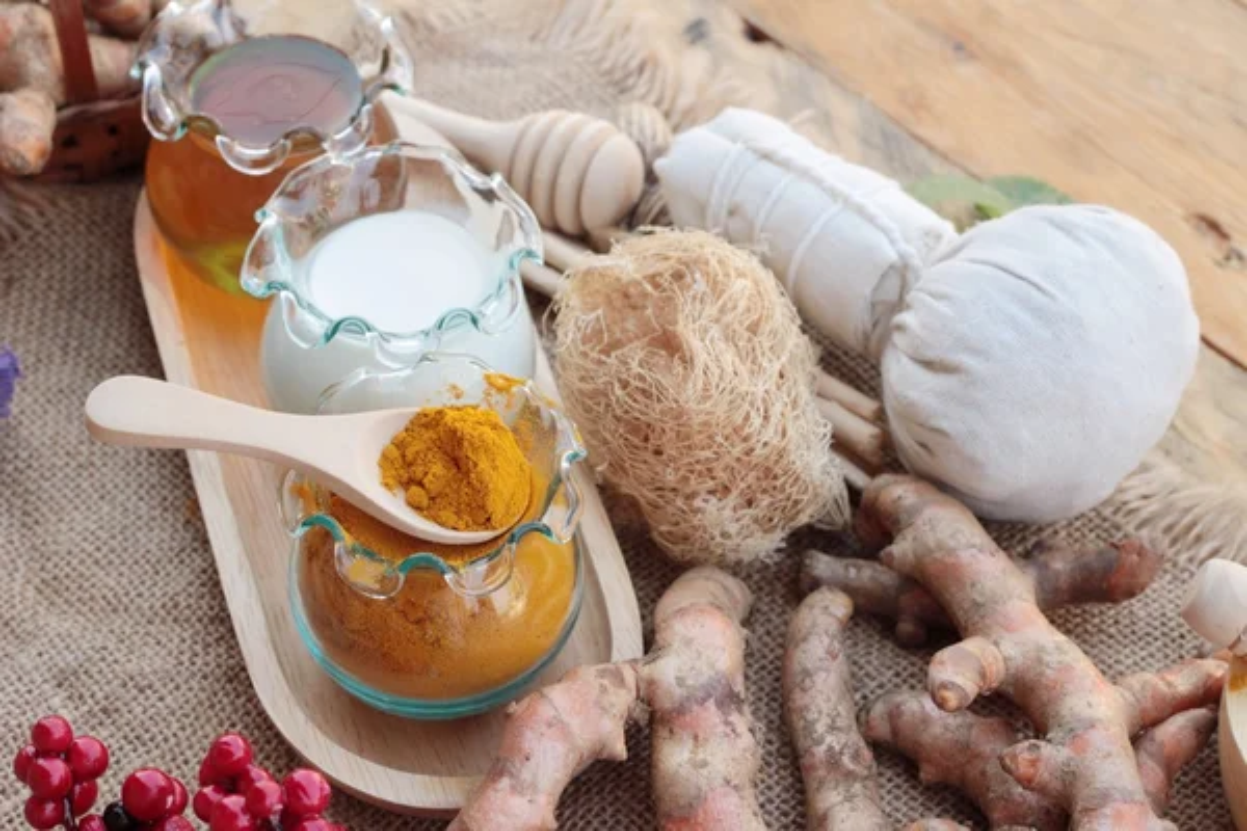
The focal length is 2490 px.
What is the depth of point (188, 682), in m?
0.702
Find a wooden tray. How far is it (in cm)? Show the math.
Location: (264, 551)
Endpoints: (136, 215), (481, 771)
Size in pixels = √((481 − 136)² + (771 − 215)²) = 654 px
Actual size ≈ 18.5 cm
Depth = focal length × actual size ÷ size in pixels = 2490 × 18.5 ÷ 654 = 70.4 cm
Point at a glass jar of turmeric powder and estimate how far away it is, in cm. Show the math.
Location: (431, 586)
Endpoints: (393, 711), (497, 374)
Size in pixels = √((497 − 393)² + (711 − 374)²) = 353 px
Actual size ≈ 9.3 cm
Depth = focal length × actual size ÷ size in pixels = 2490 × 9.3 ÷ 353 = 65.6 cm
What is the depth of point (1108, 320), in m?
0.709
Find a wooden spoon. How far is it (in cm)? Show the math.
Location: (269, 443)
Endpoints: (94, 393), (518, 518)
Size in pixels = √((518 − 94)² + (518 − 393)²) = 442 px
Actual size ≈ 11.3 cm
Depth = focal length × actual size ÷ size in pixels = 2490 × 11.3 ÷ 442 = 63.7 cm
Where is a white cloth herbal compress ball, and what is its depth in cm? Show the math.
Location: (963, 314)
Endpoints: (672, 148), (1162, 431)
Size in pixels = √((1162 − 672)² + (431 − 148)²) = 566 px
Actual size ≈ 16.4 cm
Depth = focal length × actual size ÷ size in pixels = 2490 × 16.4 ÷ 566 = 72.1 cm
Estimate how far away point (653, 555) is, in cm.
74.2
